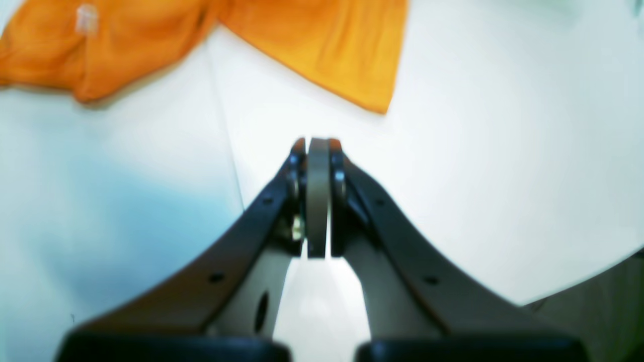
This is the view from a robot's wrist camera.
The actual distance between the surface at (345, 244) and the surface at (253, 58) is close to 23.9 cm.
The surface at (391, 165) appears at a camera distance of 27.5 cm.
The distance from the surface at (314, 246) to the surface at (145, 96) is 23.7 cm.
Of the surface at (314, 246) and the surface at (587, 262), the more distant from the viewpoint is the surface at (587, 262).
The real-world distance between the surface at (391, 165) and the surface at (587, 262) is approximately 24.2 cm.
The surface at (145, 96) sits 24.5 cm from the camera.
